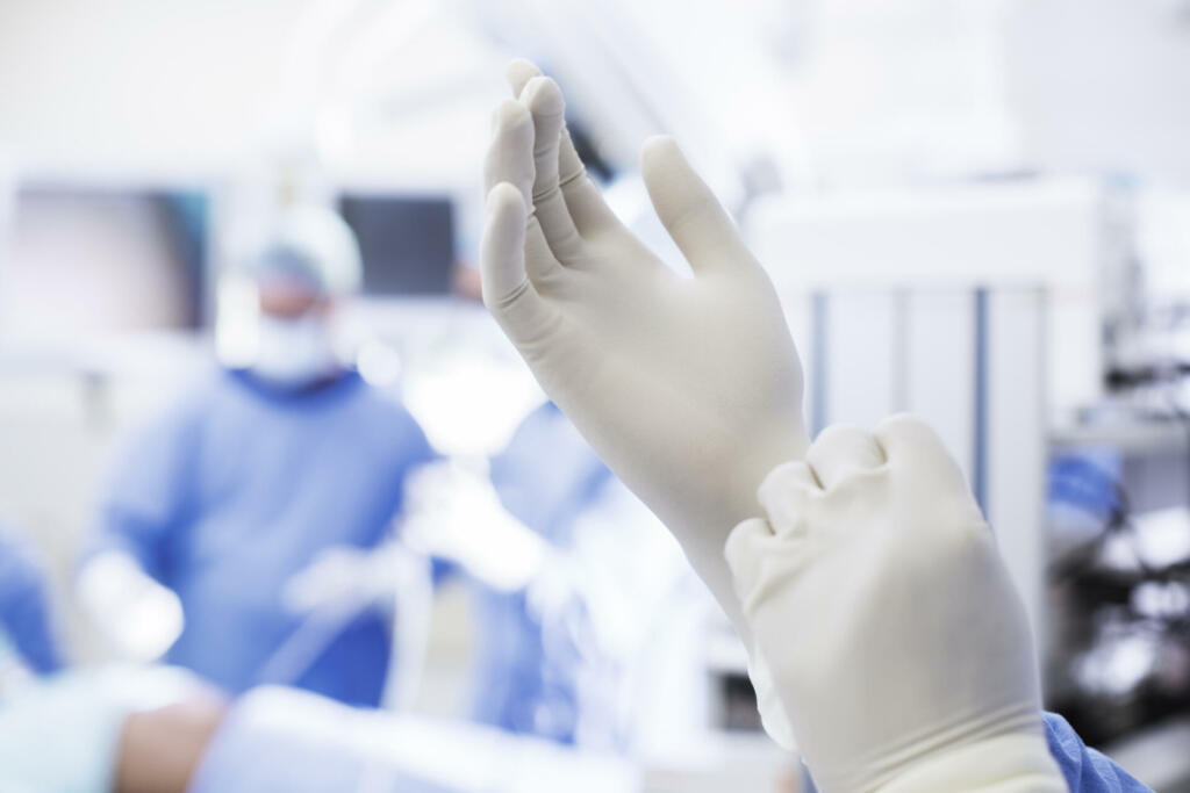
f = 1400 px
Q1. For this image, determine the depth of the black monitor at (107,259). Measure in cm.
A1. 329.2 centimeters

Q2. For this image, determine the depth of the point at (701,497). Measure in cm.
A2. 137.0 centimeters

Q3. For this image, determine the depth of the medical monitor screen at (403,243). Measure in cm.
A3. 342.2 centimeters

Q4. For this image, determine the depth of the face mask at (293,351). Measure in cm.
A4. 289.6 centimeters

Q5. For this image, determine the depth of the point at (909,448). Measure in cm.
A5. 133.1 centimeters

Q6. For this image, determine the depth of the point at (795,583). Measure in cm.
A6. 131.6 centimeters

